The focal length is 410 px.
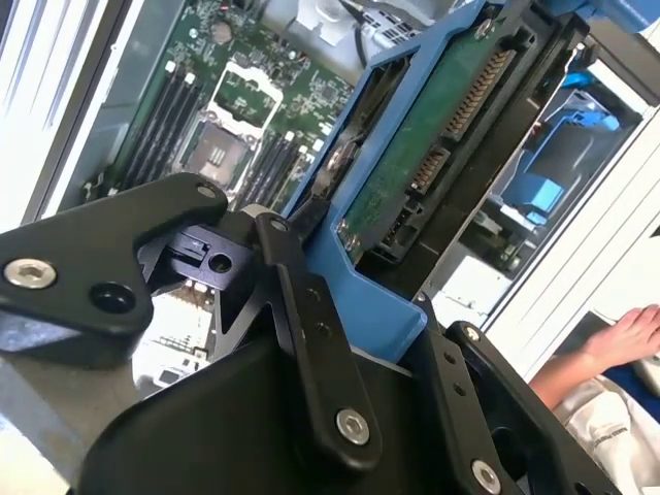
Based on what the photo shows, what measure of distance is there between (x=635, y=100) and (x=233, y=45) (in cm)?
38.9

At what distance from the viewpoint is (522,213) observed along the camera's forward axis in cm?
40.0

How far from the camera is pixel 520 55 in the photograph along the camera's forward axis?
0.363ft

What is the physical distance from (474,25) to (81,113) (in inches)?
12.12

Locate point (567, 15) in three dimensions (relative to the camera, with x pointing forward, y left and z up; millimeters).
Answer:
(107, -63, 61)

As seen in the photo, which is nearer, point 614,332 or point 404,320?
point 404,320

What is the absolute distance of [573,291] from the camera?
66.8cm

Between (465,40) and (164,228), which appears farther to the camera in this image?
(465,40)

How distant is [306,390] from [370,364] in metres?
0.033

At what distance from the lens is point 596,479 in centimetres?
8.4

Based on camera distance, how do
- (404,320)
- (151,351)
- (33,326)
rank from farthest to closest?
(151,351) > (404,320) > (33,326)

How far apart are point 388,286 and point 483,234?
0.381 m

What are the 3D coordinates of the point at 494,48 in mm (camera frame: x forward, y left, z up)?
(112, -46, 55)

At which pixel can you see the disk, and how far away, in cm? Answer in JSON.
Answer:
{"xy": [423, 156], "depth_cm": 11.8}

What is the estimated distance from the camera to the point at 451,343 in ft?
0.355

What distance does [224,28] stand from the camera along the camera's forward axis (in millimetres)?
417

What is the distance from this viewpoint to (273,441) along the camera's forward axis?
0.215 feet

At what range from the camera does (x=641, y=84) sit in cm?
35.5
